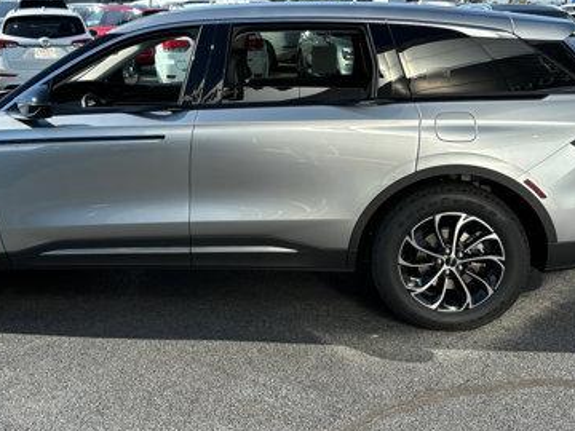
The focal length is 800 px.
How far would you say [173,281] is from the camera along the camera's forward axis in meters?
5.22

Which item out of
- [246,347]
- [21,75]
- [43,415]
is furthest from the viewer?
[21,75]

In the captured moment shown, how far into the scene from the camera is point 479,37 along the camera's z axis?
14.6 ft

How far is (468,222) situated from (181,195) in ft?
5.09

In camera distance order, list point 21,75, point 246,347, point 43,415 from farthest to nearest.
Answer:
point 21,75, point 246,347, point 43,415

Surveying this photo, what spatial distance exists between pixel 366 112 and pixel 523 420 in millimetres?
1707

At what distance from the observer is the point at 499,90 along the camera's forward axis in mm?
4438

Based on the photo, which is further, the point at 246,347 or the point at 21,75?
the point at 21,75

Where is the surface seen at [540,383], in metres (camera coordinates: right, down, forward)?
(1.19, 0.79, 3.97)

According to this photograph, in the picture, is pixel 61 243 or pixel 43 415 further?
pixel 61 243

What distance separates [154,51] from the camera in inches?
180

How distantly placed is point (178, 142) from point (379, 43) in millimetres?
1227

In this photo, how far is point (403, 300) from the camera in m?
4.48

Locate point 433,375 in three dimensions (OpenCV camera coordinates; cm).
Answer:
(70, 77, 400)

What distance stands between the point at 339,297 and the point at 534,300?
3.87 ft

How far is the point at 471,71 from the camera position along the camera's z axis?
4436 mm

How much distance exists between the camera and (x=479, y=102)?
4383mm

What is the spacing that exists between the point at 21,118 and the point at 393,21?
211cm

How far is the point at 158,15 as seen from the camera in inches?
176

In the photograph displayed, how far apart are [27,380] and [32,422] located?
422 mm

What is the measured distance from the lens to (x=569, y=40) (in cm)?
464

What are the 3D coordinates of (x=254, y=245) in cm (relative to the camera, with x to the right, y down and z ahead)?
(-18, 16, 439)
